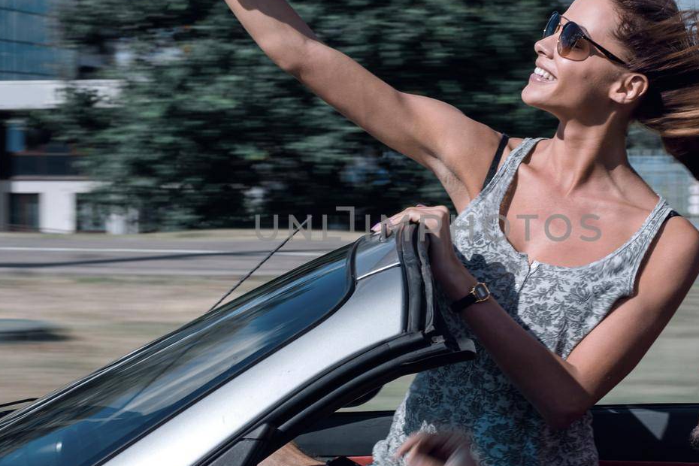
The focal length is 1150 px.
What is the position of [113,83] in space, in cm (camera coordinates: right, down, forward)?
(-199, -126, 987)

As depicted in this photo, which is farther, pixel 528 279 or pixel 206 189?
pixel 206 189

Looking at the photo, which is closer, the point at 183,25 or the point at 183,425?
the point at 183,425

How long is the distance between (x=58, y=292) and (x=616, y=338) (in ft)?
24.6

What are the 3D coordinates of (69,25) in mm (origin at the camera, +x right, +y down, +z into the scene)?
(-2434, -1806, 10201)

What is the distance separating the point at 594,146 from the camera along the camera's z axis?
248 cm

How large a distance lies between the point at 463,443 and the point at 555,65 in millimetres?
855

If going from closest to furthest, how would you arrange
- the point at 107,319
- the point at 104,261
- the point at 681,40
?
the point at 681,40 → the point at 107,319 → the point at 104,261

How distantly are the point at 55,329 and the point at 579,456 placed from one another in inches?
227

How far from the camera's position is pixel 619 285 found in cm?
222

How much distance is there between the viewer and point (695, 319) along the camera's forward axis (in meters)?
7.62

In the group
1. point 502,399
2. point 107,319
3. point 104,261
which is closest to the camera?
point 502,399

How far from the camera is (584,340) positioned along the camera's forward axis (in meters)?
2.16

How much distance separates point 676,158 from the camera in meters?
2.85

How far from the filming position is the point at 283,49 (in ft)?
8.71

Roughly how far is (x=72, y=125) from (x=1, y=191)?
96.9ft

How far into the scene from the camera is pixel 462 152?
2.54 meters

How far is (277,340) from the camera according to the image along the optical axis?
176 cm

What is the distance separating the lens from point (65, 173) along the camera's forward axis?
123ft

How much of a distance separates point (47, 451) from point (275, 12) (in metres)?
1.23

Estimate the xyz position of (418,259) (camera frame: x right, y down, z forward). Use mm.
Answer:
(109, 42, 1816)

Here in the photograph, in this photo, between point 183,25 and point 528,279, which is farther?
point 183,25

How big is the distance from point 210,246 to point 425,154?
27.2 ft
